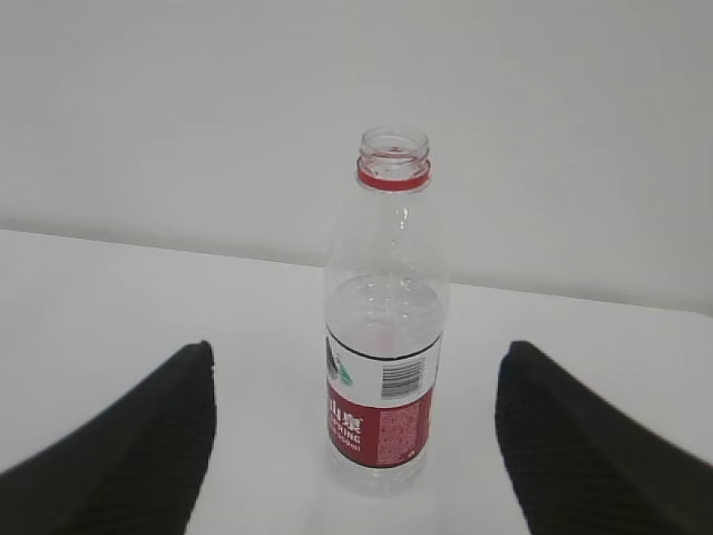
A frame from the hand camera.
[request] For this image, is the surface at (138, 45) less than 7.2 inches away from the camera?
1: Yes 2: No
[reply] 2
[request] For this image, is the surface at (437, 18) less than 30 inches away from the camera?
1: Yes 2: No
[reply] 1
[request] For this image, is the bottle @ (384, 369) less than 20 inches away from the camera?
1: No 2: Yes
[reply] 2
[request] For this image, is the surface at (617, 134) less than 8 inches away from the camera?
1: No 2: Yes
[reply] 1
